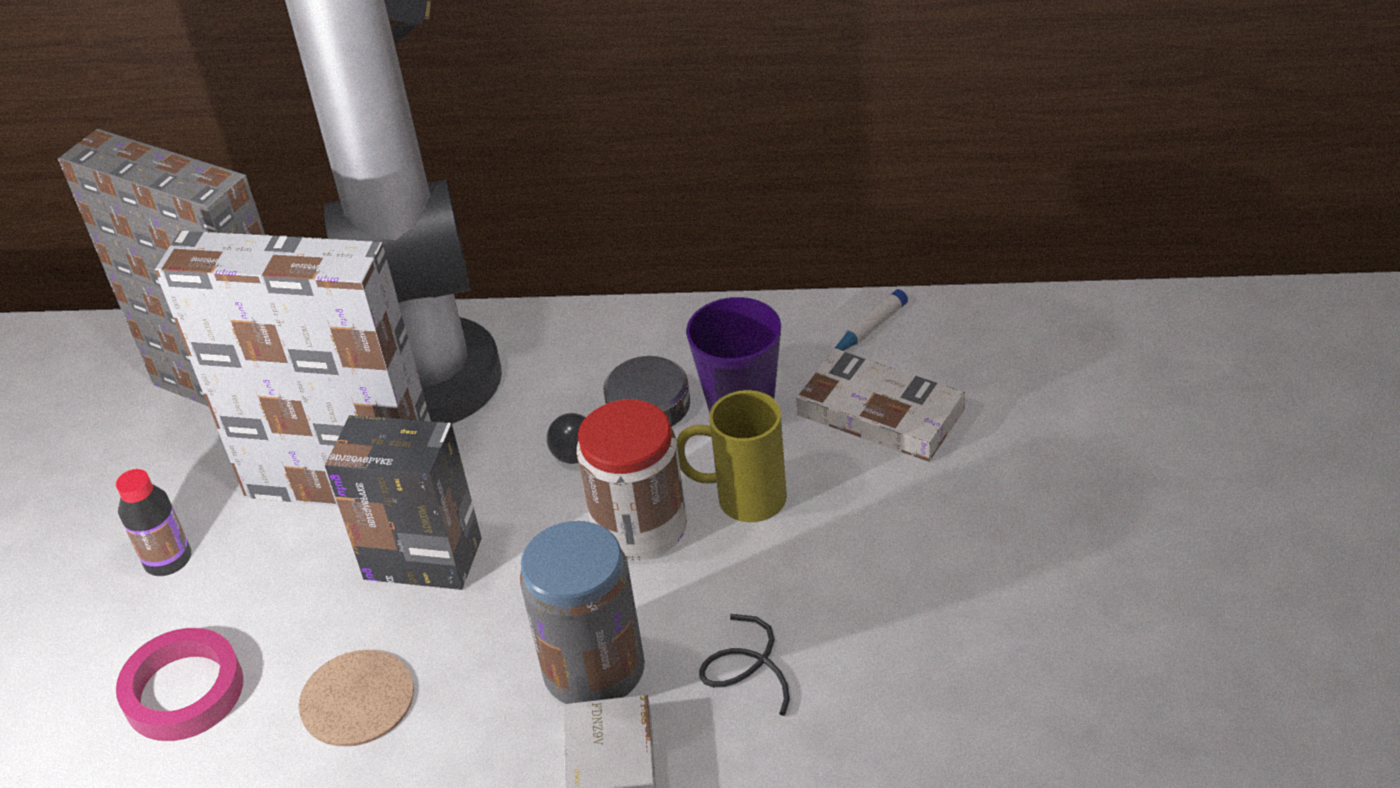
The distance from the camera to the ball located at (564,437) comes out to 1.65m.
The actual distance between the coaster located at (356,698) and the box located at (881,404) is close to 0.57m.
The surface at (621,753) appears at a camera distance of 1.40m.
